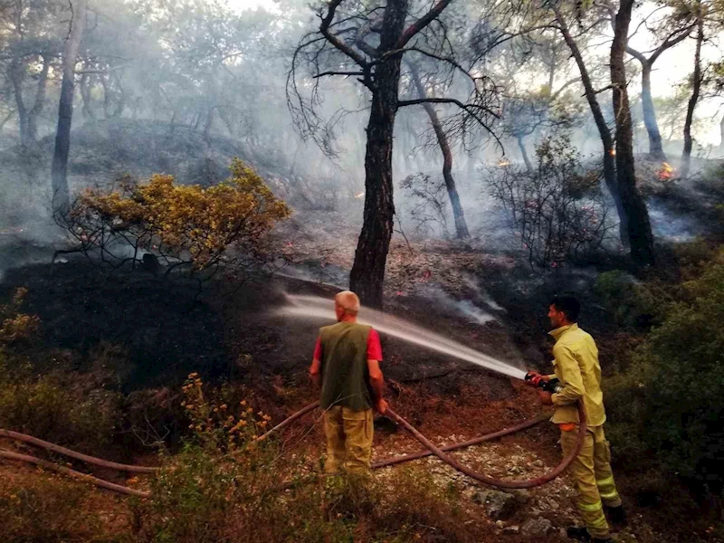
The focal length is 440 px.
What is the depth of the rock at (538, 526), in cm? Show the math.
Edge pixels: (520, 531), (551, 524)
Actual size ≈ 28.1 cm
Size in the image = √((551 - 520)² + (531 - 524)²) = 32 px
Distance from the camera = focal length · actual size / size in the image = 440 · 28.1 / 32 = 386.4 cm
